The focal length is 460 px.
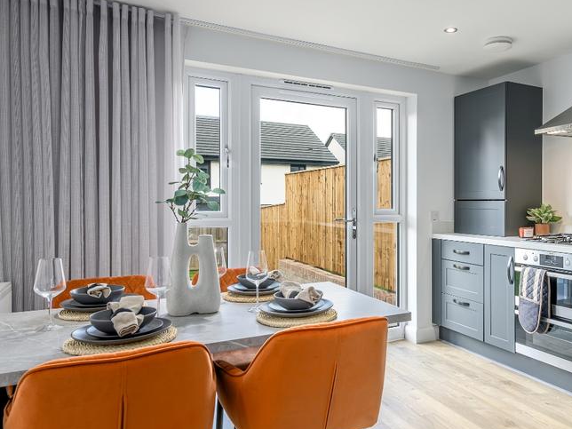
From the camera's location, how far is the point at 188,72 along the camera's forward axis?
3.39 metres

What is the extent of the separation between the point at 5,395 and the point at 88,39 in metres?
2.14

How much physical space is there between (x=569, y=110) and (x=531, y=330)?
1.63 metres

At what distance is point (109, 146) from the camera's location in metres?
2.95

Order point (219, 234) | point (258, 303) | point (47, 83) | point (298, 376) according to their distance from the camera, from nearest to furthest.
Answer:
point (298, 376)
point (258, 303)
point (47, 83)
point (219, 234)

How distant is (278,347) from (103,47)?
2338 mm

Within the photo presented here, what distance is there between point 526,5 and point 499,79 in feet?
5.55

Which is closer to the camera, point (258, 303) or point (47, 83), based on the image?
point (258, 303)

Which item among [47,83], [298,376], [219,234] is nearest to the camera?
[298,376]

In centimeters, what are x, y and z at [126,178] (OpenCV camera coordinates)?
(-97, -22, 295)

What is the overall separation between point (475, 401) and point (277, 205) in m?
2.02

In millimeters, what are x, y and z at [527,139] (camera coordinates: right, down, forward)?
(2048, -640, 3771)

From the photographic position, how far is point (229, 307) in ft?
6.29

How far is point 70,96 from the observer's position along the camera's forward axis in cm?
285

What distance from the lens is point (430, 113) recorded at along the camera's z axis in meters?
4.13

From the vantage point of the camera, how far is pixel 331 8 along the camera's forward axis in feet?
9.59

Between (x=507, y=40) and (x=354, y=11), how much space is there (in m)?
1.23

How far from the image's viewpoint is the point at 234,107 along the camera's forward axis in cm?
355

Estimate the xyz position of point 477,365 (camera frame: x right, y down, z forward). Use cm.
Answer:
(149, 118, 344)

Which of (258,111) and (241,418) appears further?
(258,111)

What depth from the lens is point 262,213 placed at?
3643 millimetres

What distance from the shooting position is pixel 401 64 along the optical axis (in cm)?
394

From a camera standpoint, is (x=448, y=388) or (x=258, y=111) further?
(x=258, y=111)
